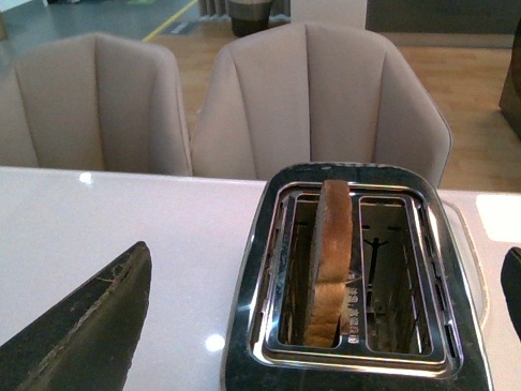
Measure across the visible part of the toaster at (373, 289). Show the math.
True size ≈ 15.5 cm
Endpoints: (236, 289), (469, 289)
Size in the image = 469 − 236 = 233 px
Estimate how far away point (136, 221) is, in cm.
64.4
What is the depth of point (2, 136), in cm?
84.6
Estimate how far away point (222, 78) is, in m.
0.82
